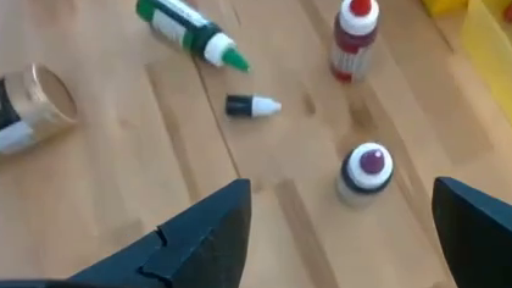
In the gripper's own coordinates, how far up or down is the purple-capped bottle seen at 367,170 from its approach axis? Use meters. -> You'd move 0.053m down.
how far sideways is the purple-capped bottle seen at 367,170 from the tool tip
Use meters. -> 0.023m to the right, approximately.
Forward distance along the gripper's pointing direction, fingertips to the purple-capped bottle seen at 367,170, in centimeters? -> 12.6cm from the fingertips.
